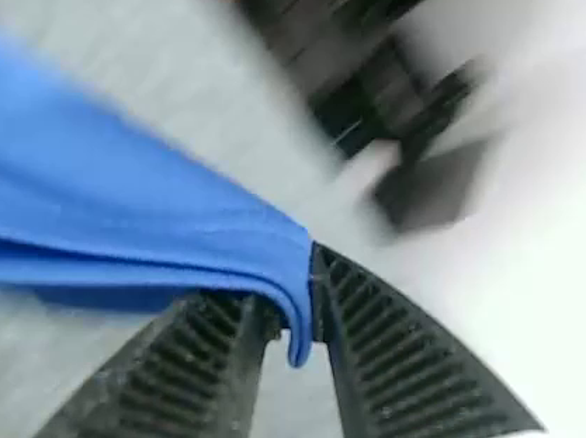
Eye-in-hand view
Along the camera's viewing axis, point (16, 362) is 339 millimeters out.
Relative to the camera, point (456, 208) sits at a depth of 1039 millimeters.
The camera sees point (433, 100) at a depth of 1302 millimeters.
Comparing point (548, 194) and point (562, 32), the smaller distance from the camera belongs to point (548, 194).
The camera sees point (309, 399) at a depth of 447 millimeters.
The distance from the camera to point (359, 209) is 507 millimeters.
